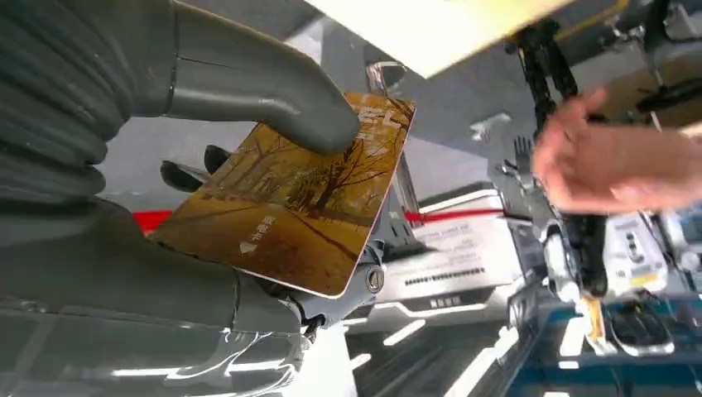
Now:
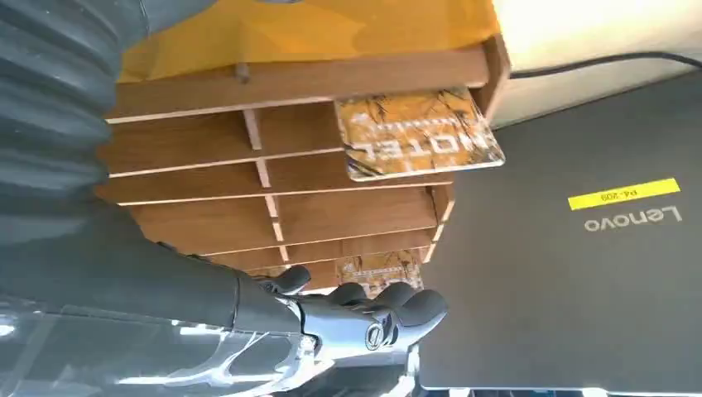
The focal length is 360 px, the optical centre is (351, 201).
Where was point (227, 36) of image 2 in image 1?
out of view
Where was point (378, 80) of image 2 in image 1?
out of view
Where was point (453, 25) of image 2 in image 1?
out of view
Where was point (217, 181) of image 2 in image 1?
out of view
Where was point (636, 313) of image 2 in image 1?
out of view
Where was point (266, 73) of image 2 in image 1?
out of view
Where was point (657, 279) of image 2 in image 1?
out of view
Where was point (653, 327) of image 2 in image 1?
out of view
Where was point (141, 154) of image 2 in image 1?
out of view
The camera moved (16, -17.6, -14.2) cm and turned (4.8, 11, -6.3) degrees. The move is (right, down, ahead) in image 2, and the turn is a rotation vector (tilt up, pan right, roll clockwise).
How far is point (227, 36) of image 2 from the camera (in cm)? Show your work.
Match in image 1: out of view, so can't triangulate
Depth by eye ≈ 13.3 cm
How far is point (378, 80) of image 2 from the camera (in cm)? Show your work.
Match in image 1: out of view, so can't triangulate
Depth by eye ≈ 13.6 cm
